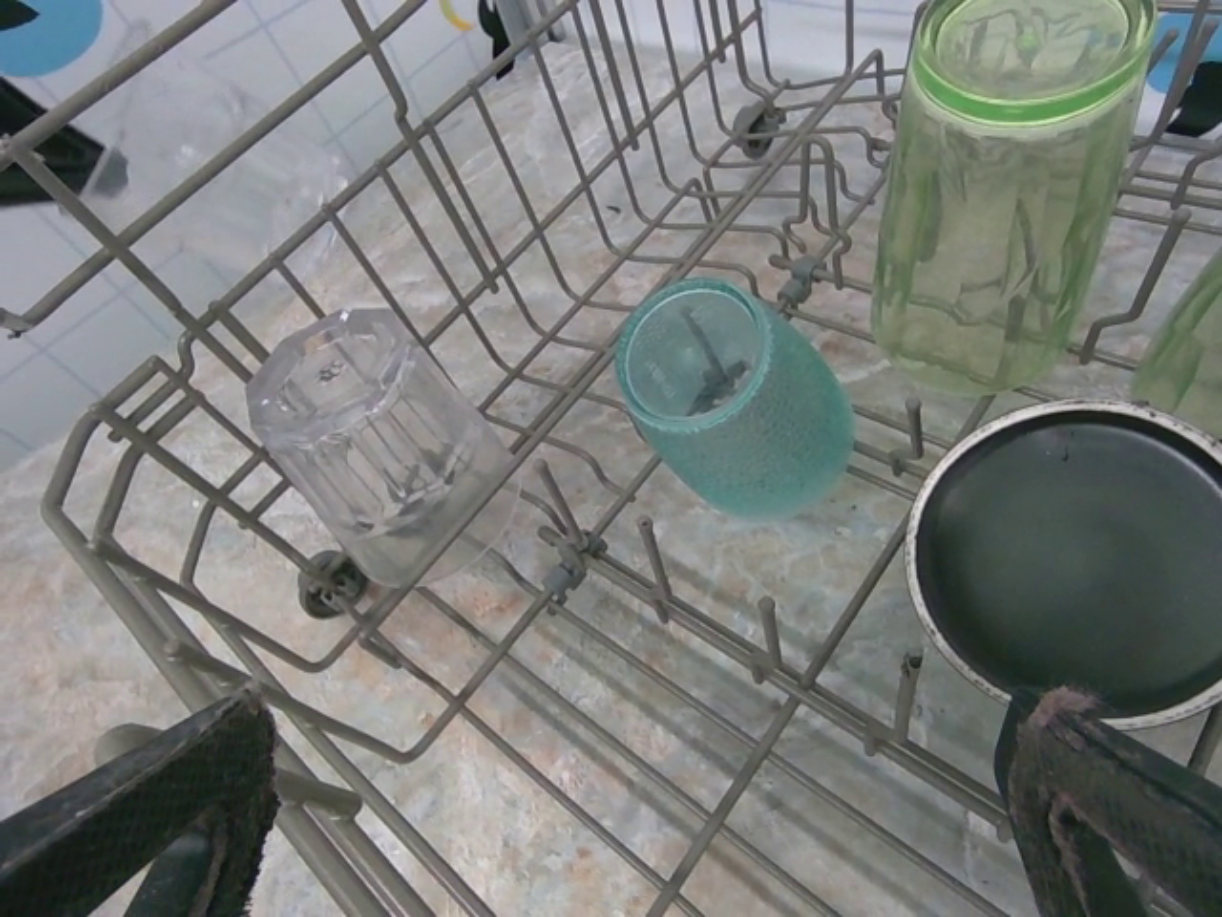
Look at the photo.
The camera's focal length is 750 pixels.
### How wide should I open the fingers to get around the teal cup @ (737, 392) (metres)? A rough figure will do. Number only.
0.06

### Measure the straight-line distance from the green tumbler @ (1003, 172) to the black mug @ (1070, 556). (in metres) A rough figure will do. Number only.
0.12

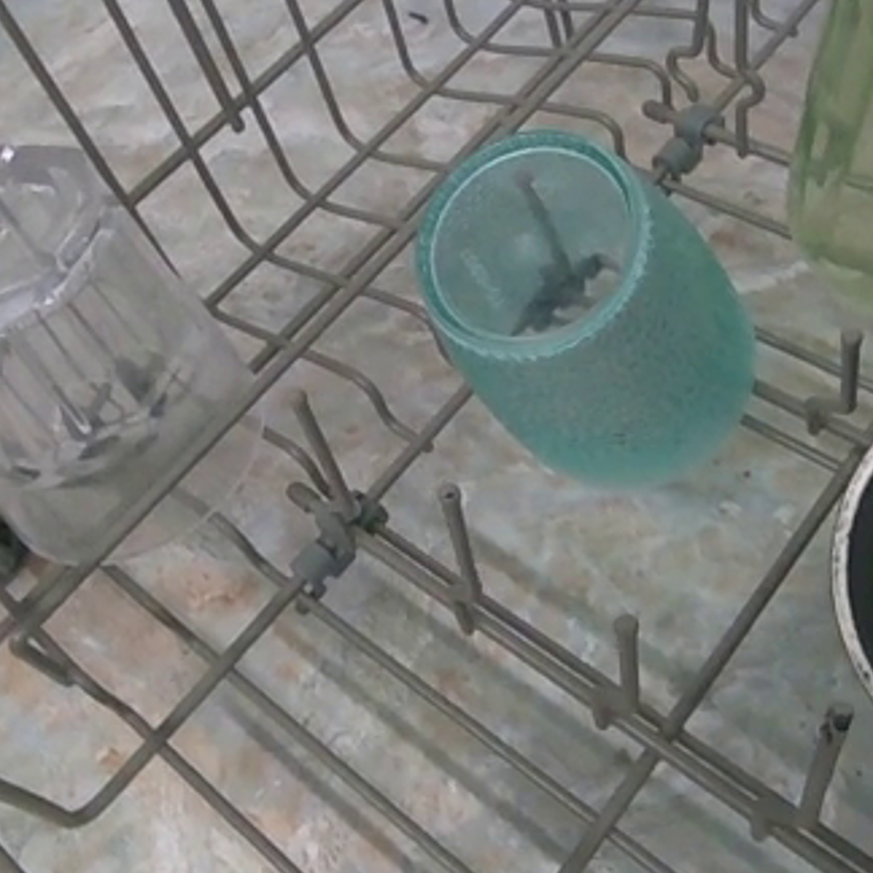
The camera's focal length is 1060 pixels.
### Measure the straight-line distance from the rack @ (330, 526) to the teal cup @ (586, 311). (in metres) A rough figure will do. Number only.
0.11

